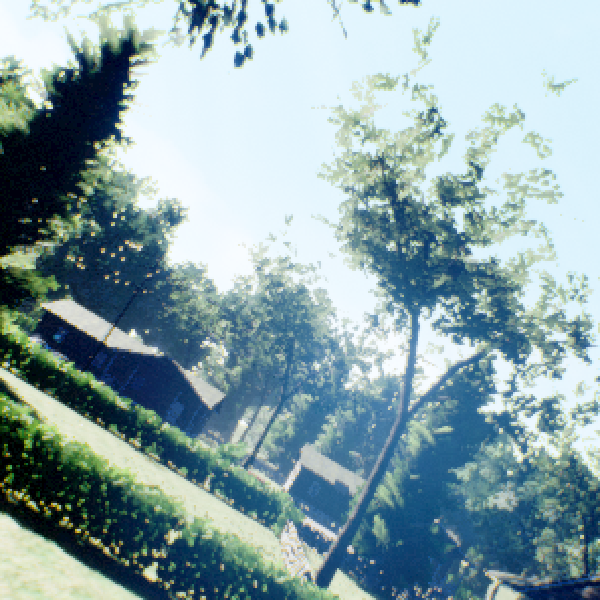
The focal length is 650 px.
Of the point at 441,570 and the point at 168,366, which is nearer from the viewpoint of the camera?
the point at 168,366

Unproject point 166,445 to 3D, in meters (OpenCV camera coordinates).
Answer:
(-8.16, 9.10, 40.07)

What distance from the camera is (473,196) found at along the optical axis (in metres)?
25.3

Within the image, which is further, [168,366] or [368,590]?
[168,366]

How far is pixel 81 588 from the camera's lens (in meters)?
12.5

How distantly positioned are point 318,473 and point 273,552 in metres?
41.6

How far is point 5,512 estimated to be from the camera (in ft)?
46.9

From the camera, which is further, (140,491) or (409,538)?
(409,538)

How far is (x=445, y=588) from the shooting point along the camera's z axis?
223 ft

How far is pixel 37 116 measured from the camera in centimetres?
3372

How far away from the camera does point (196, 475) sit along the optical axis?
4003 centimetres

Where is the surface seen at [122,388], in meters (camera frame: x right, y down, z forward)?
(-17.66, 9.07, 65.32)

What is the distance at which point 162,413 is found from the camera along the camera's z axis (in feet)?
229

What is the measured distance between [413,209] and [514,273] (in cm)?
723

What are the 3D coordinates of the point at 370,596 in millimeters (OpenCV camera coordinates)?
(4026, 16700, 35369)

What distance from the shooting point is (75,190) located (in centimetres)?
3602

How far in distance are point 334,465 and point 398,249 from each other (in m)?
49.8

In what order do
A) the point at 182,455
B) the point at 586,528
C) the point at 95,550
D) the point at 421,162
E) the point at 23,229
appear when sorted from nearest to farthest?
1. the point at 95,550
2. the point at 421,162
3. the point at 23,229
4. the point at 182,455
5. the point at 586,528

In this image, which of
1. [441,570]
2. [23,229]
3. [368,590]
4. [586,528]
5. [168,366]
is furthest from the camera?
[441,570]

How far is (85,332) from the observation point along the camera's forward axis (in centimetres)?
7005

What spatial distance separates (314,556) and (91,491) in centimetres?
2606

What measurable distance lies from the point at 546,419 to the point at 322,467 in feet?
151

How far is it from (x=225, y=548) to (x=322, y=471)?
5893 cm
